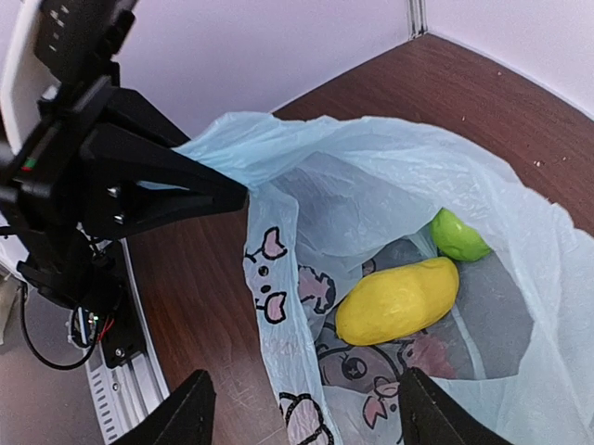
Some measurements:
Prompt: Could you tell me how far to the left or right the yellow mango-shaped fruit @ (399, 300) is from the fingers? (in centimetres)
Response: 7.6 cm right

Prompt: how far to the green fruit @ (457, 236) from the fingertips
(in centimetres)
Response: 20.8 cm

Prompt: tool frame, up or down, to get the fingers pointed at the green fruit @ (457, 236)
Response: down

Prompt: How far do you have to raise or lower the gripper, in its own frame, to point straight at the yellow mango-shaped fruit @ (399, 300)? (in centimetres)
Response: 6.8 cm down

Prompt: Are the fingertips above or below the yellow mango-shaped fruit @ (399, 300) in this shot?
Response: below

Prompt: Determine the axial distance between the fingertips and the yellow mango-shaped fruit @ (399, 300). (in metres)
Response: 0.131 m

